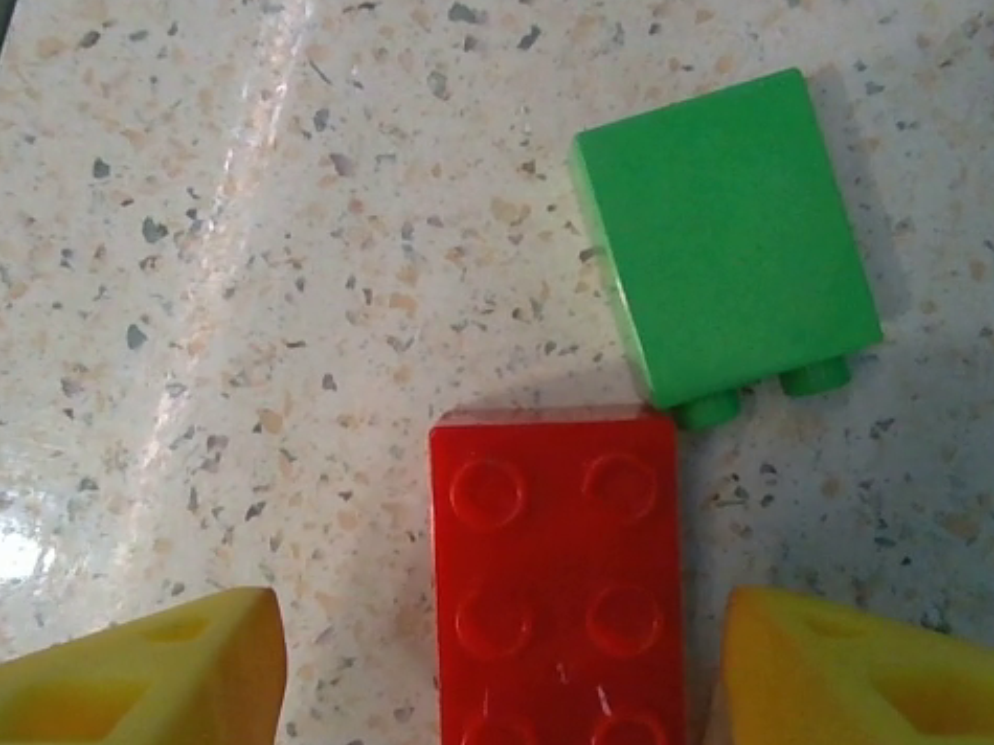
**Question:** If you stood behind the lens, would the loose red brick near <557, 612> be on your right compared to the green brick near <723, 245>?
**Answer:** no

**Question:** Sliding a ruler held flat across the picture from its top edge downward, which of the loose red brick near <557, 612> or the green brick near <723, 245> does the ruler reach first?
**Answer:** the green brick

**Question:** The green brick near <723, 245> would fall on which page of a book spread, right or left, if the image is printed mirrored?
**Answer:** left

